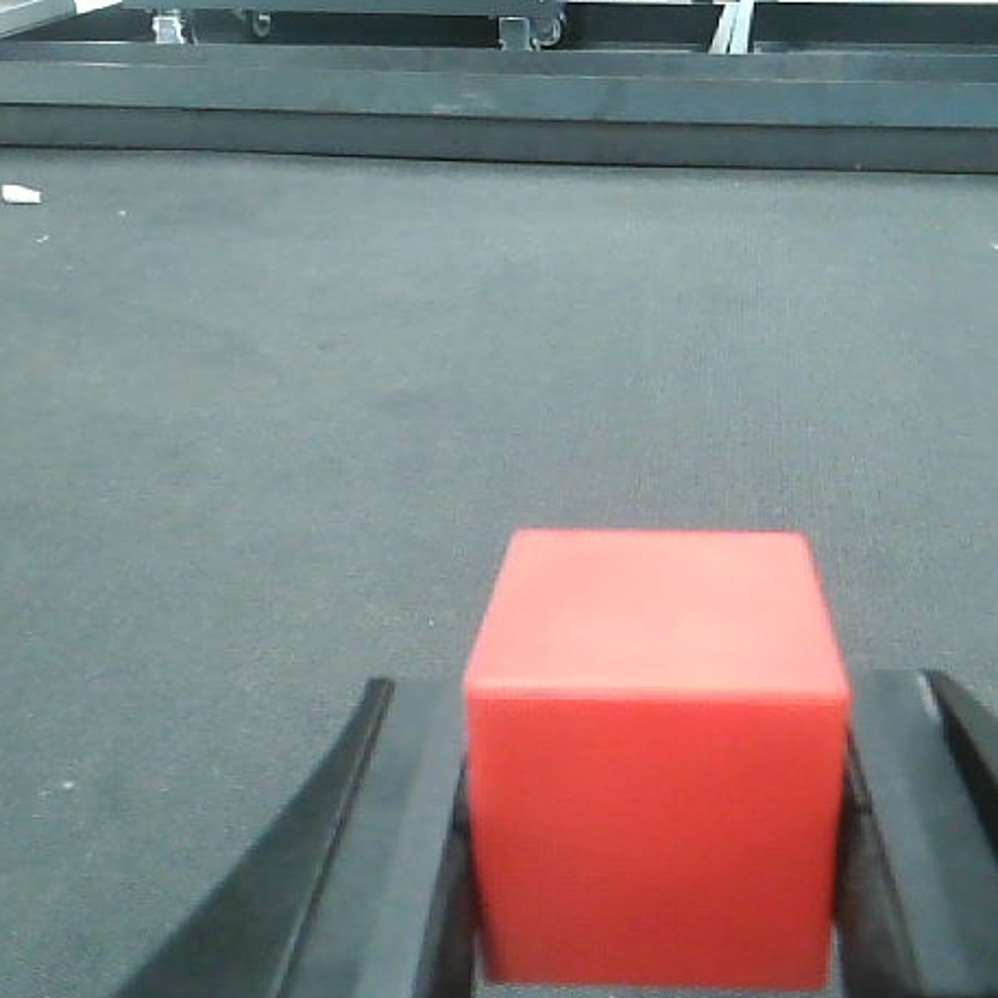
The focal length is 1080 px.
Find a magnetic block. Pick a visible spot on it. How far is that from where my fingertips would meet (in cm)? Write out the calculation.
Where the fingertips would meet: pixel (643, 724), depth ≈ 12.0 cm
Magnetic block: pixel (659, 755), depth ≈ 10.0 cm
Ahead = object depth - fingertip depth = 10.0 - 12.0 = -2.0 cm
Right of the fingertips ≈ 0.1 cm
Down from the fingertips ≈ -0.2 cm
Straight-line distance = √(ahead² + right² + down²) = √((-2.0)² + 0.1² + (-0.2)²) = 2.0 cm
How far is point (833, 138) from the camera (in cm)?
94.7
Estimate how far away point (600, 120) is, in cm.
96.3
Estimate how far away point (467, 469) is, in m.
0.552
